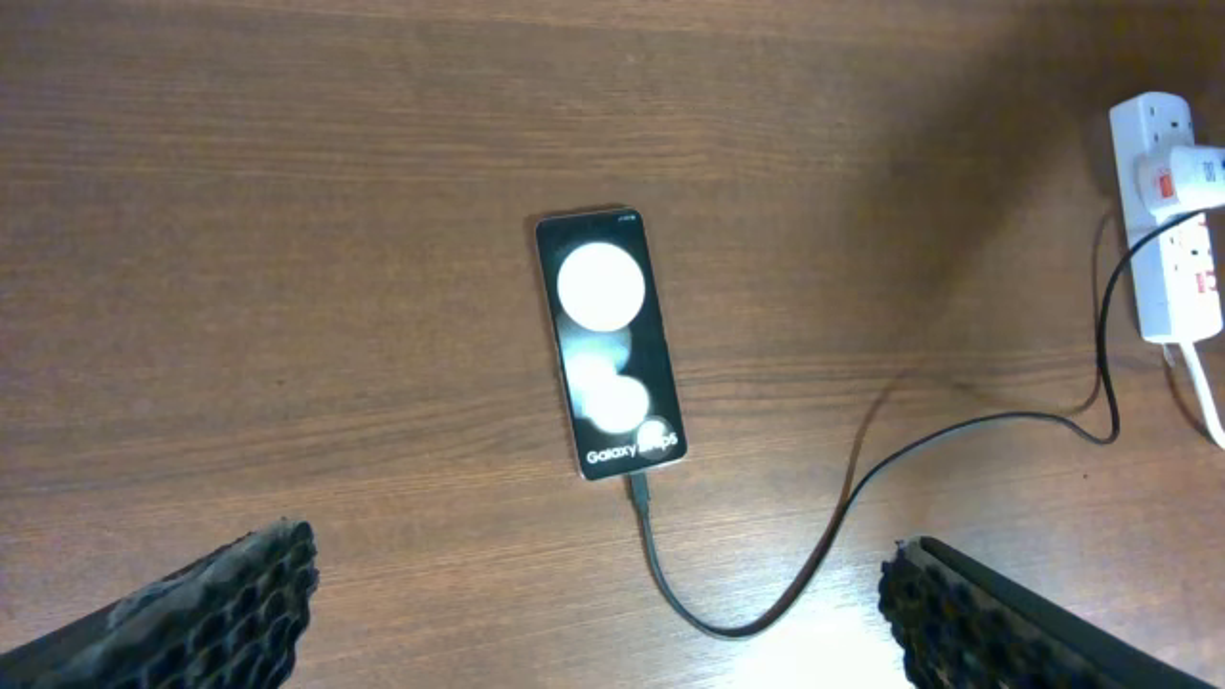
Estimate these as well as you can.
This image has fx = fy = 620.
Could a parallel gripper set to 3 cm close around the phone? No
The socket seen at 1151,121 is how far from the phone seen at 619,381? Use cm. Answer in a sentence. The 3D distance between the phone seen at 619,381 and the socket seen at 1151,121 comes to 49.7 cm.
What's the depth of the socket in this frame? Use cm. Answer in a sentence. The z-distance from the camera to the socket is 50.5 cm.
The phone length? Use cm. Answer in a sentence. From one end to the other, the phone is roughly 16.6 cm.
